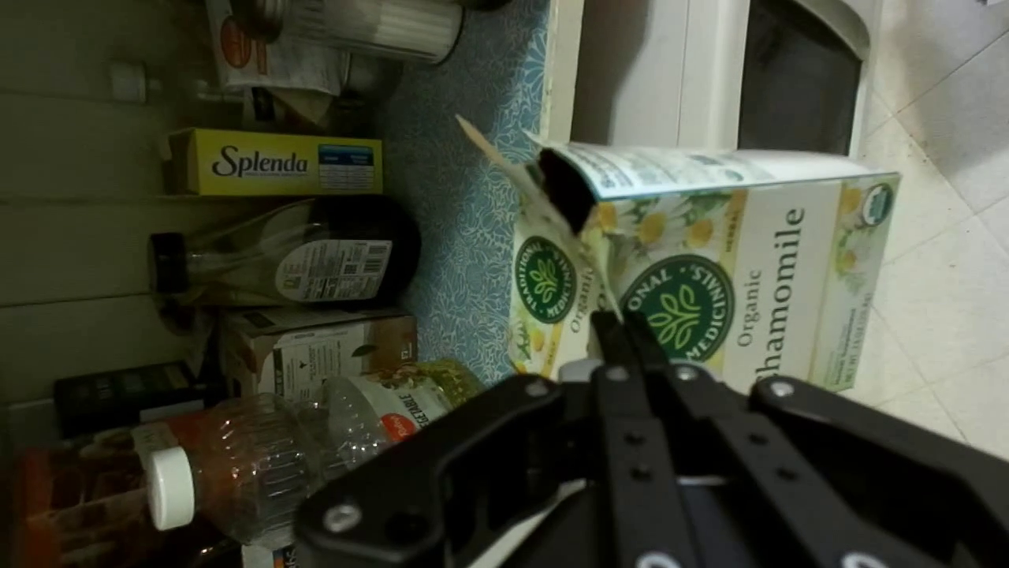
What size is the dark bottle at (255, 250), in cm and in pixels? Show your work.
Actual size ≈ 18.5 cm
Edges: (150, 250), (419, 250)
Size in pixels = 419 - 150 = 269 px
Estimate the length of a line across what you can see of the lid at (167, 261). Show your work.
Actual size ≈ 4.0 cm
Edges: (166, 232), (170, 293)
Size in pixels = sqrt((170 - 166)^2 + (293 - 232)^2) = 61 px
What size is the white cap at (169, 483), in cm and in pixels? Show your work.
Actual size ≈ 4.0 cm
Edges: (165, 449), (175, 527)
Size in pixels = sqrt((175 - 165)^2 + (527 - 449)^2) = 79 px
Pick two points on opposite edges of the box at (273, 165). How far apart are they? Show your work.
Actual size ≈ 4.7 cm
Edges: (273, 133), (273, 195)
Size in pixels = 195 - 133 = 62 px
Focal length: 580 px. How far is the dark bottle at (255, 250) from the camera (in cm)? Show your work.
Distance = focal length * actual size / size in pixels = 580 * 18.5 / 269 = 39.9 cm
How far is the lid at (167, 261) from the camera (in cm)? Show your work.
Distance = focal length * actual size / size in pixels = 580 * 4.0 / 61 = 38.0 cm
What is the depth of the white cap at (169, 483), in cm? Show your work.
Distance = focal length * actual size / size in pixels = 580 * 4.0 / 79 = 29.4 cm
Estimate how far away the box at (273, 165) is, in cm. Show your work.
Distance = focal length * actual size / size in pixels = 580 * 4.7 / 62 = 44.0 cm
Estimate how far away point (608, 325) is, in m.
0.156
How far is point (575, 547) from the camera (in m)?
0.082
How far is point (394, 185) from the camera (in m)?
0.498
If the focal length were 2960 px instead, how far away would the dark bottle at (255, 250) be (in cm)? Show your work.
Distance = focal length * actual size / size in pixels = 2960 * 18.5 / 269 = 203.6 cm
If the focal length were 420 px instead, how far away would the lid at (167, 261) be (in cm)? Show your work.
Distance = focal length * actual size / size in pixels = 420 * 4.0 / 61 = 27.5 cm
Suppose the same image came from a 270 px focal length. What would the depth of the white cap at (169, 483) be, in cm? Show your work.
Distance = focal length * actual size / size in pixels = 270 * 4.0 / 79 = 13.7 cm
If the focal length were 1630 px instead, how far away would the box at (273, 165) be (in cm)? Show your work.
Distance = focal length * actual size / size in pixels = 1630 * 4.7 / 62 = 123.6 cm
